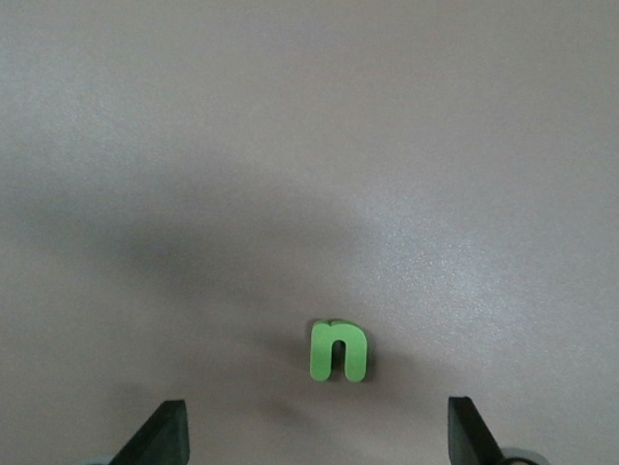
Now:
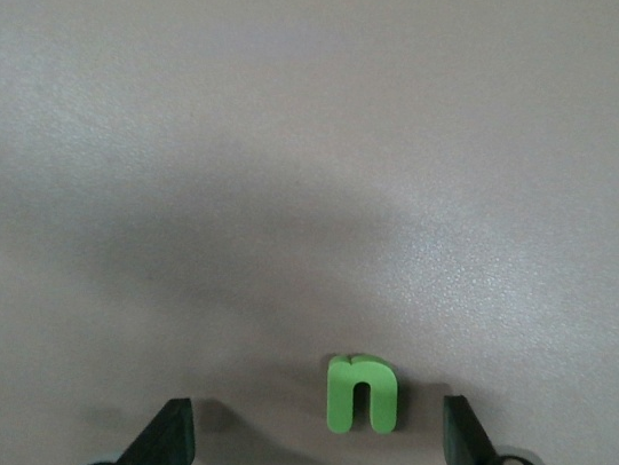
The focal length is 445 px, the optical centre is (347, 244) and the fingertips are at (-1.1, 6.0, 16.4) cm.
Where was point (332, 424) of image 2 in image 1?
[314, 373]
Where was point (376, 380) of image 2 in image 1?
[351, 339]
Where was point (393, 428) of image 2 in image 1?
[363, 378]
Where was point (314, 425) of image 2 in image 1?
[299, 375]
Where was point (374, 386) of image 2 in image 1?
[349, 344]
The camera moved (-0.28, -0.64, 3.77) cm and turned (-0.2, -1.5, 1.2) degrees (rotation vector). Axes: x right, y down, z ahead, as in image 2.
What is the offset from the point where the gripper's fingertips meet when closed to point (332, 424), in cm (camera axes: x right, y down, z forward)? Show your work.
In image 1: (314, 373)
Lens distortion: small
With the camera's turn undone = (314, 373) rotated by (0.2, 1.5, -1.2) degrees = (328, 372)
Shift in y = 372 - 424 = -52 px
Pixels from centre = 372 - 244 = 128 px
Depth = (focal length * move down - pixels from centre * move ahead) / shift = (445 * (-0.64) - 128 * 3.77) / (-52) = (-284.8 - 482.56) / (-52) = -767.36 / (-52) = 14.8 cm
Right of the camera = (x - centre x) * depth / focal length = (332 - 347) * 14.8 / 445 = -0.5 cm
Down from the camera = (y - centre y) * depth / focal length = (424 - 244) * 14.8 / 445 = 6.0 cm
From the fingertips = (right, down, depth) - fingertips = (-0.5, 6.0, 14.8) - (-1.1, 6.0, 16.4) = (0.6, 0.0, -1.6) cm
Would the fingertips close on that exact spot? yes
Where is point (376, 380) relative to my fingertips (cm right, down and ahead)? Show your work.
In image 1: (351, 339)
Lens distortion: small
With the camera's turn undone = (351, 339) rotated by (0.2, 1.5, -1.2) degrees = (365, 337)
Shift in y = 337 - 380 = -43 px
Pixels from centre = 337 - 244 = 93 px
Depth = (focal length * move down - pixels from centre * move ahead) / shift = (445 * (-0.64) - 93 * 3.77) / (-43) = (-284.8 - 350.61) / (-43) = -635.41 / (-43) = 14.8 cm
Right of the camera = (x - centre x) * depth / focal length = (376 - 347) * 14.8 / 445 = 1.0 cm
Down from the camera = (y - centre y) * depth / focal length = (380 - 244) * 14.8 / 445 = 4.5 cm
From the fingertips = (right, down, depth) - fingertips = (1.0, 4.5, 14.8) - (-1.1, 6.0, 16.4) = (2.1, -1.5, -1.6) cm
Would the fingertips close on that exact spot? maybe
